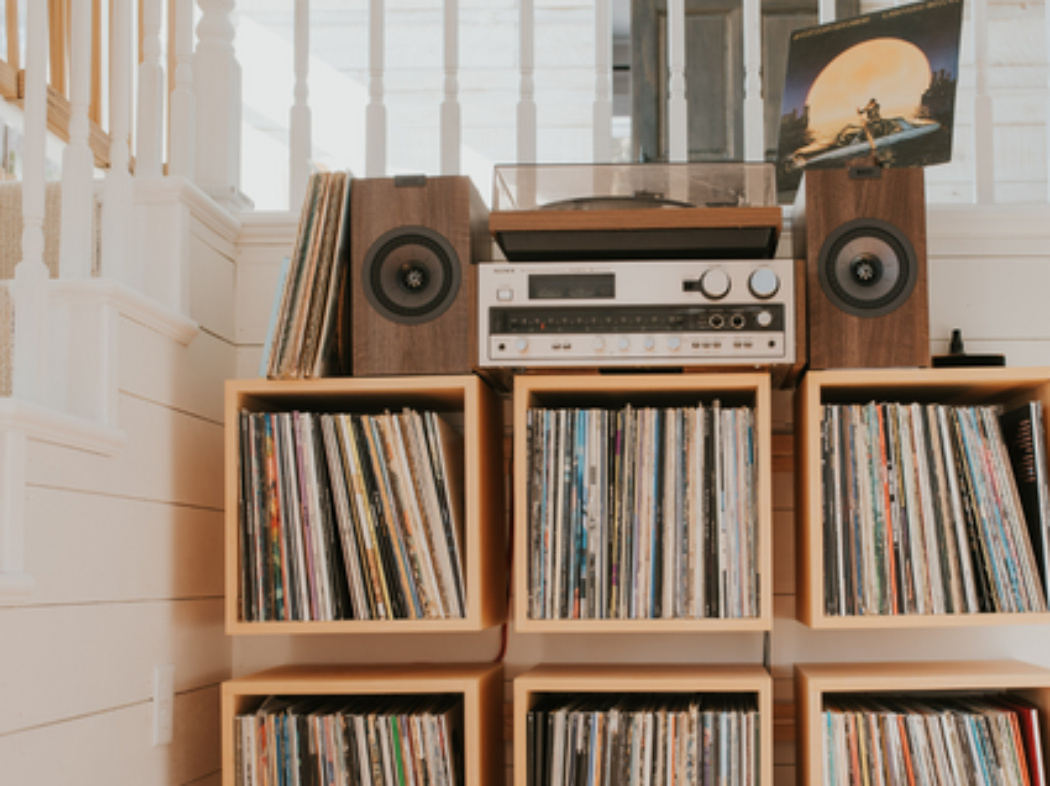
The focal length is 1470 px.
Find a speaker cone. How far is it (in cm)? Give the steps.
Location: (868, 268)
Endpoints: (851, 221), (885, 315)
Apparent size = √((885 − 851)² + (315 − 221)²) = 100 px
Physical size ≈ 14.4 cm
Depth = focal length × physical size / apparent size = 1470 × 14.4 / 100 = 211.7 cm
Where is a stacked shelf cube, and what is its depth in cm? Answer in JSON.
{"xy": [920, 394], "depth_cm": 228.9}
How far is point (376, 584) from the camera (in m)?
2.12
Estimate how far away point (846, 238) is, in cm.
213.2
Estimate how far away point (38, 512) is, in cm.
184.4
